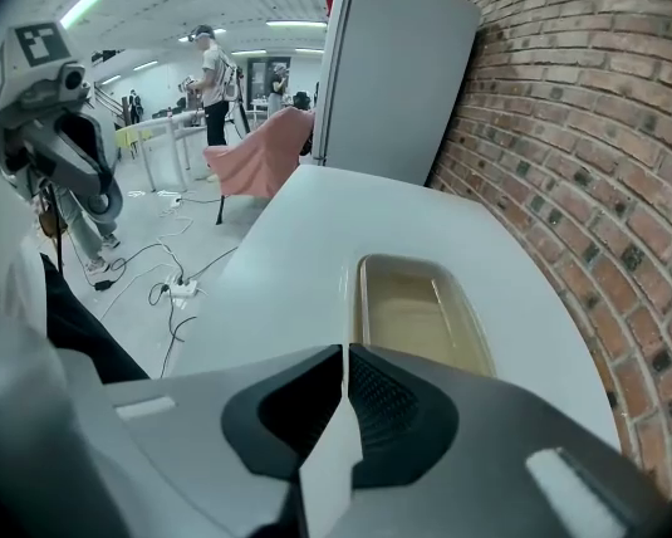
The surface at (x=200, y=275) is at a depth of 104 cm.
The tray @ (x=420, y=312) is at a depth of 20 cm.
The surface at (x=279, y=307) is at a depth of 20 cm.
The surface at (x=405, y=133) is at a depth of 65 cm.
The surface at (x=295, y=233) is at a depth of 29 cm.
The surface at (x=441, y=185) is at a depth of 76 cm.
